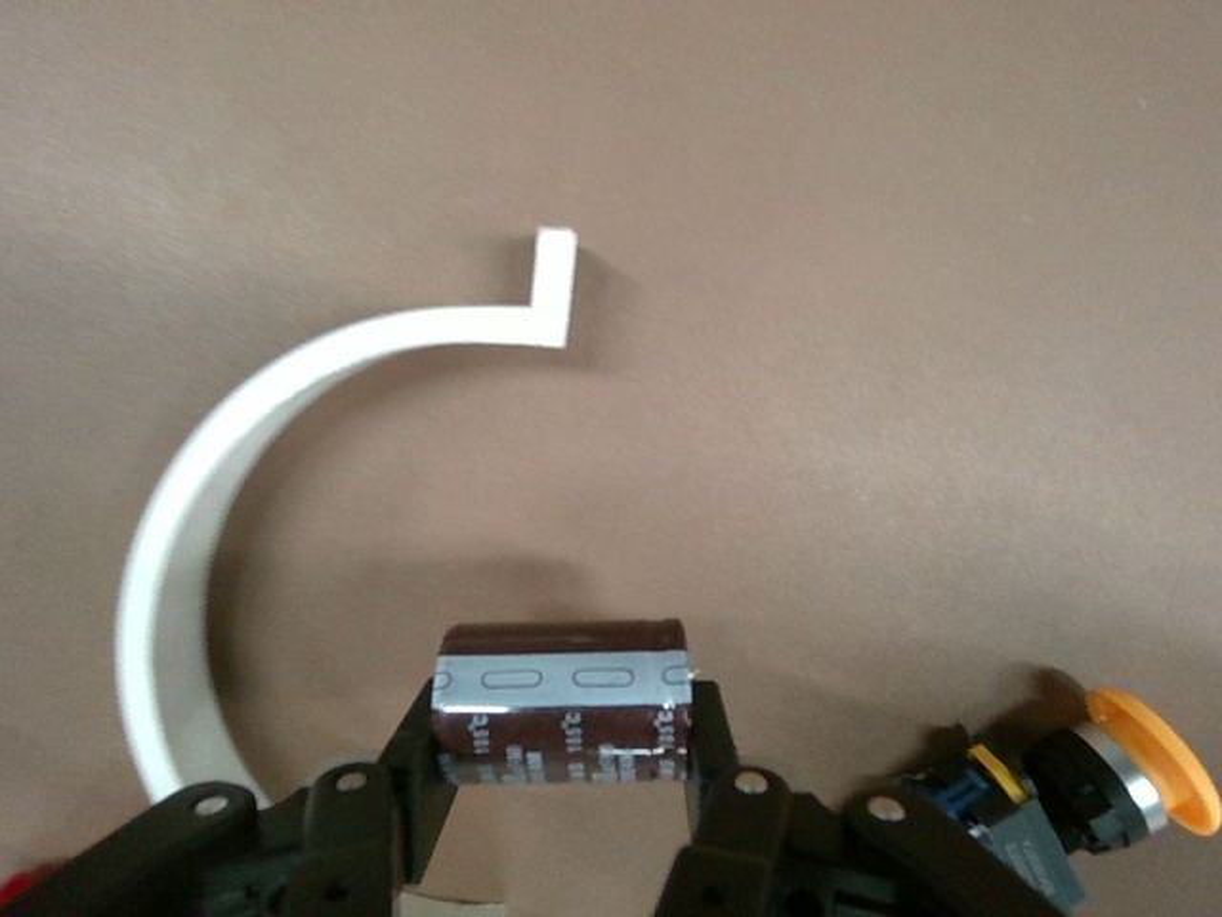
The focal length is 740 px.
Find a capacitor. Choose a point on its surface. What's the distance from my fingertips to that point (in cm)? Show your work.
Where the fingertips would meet: pixel (570, 746), depth ≈ 16.4 cm
Capacitor: pixel (562, 696), depth ≈ 13.3 cm
Forward = object depth - fingertip depth = 13.3 - 16.4 = -3.1 cm
Right of the fingertips ≈ 0.1 cm
Down from the fingertips ≈ -2.1 cm
Straight-line distance = sqrt(forward^2 + right^2 + down^2) = sqrt((-3.1)^2 + 0.1^2 + (-2.1)^2) = 3.7 cm
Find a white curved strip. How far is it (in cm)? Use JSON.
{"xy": [230, 495], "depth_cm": 17.1}
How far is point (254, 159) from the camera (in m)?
0.171
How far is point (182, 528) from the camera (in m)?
0.154
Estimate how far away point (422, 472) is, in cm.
18.1
